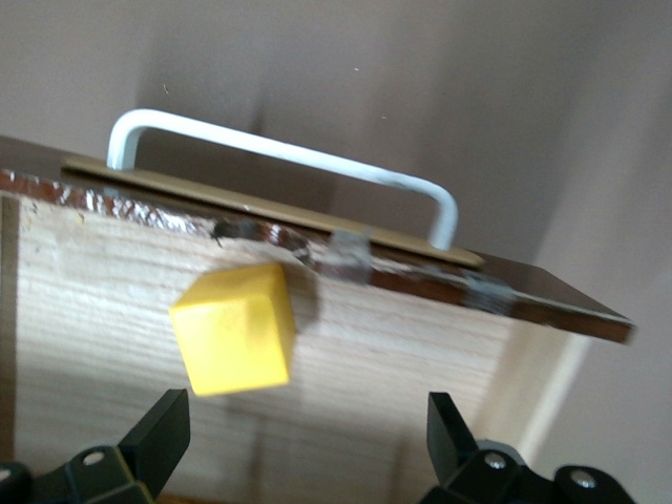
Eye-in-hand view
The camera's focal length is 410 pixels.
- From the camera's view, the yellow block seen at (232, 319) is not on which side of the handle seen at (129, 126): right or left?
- Left
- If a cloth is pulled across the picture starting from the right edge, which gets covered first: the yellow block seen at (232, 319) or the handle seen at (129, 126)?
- The yellow block
